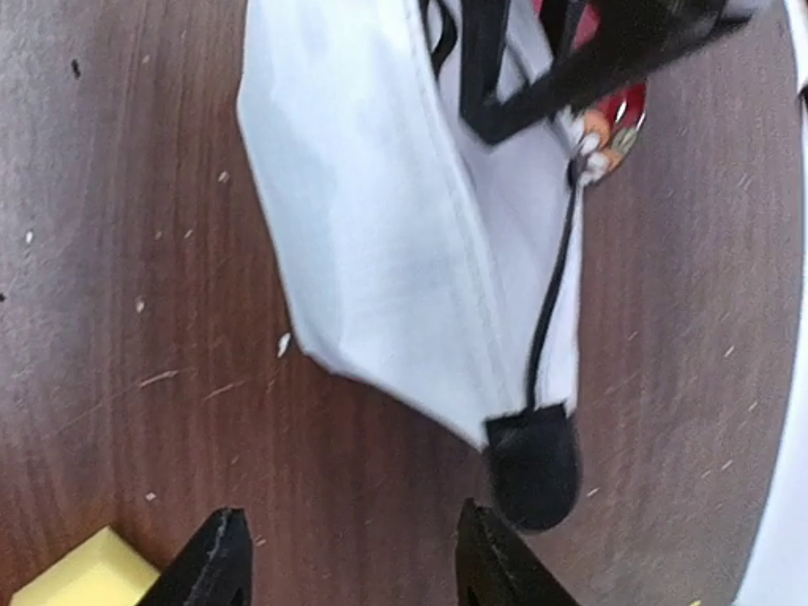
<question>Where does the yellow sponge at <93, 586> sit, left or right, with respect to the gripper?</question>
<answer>Left</answer>
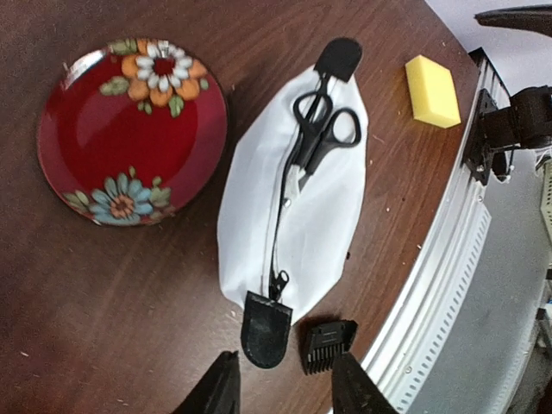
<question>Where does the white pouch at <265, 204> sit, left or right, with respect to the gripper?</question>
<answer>Left</answer>
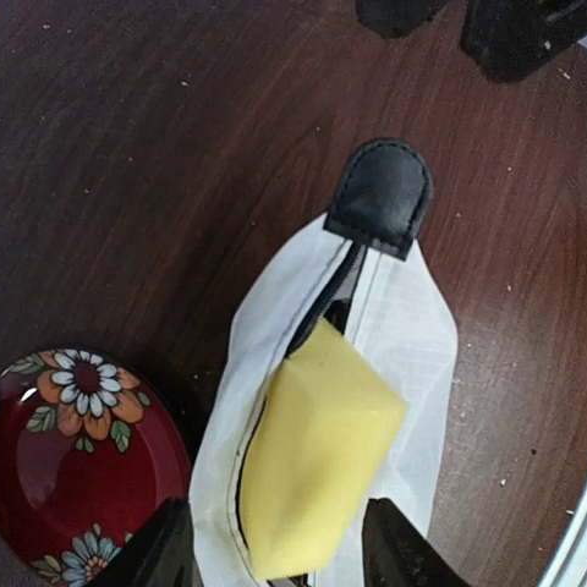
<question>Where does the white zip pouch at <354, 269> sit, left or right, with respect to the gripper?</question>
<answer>Right</answer>
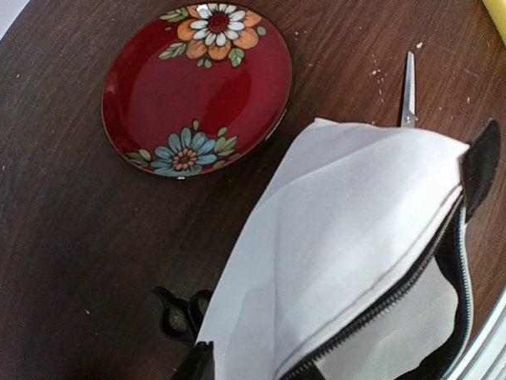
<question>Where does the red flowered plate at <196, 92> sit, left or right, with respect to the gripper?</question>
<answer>Left</answer>
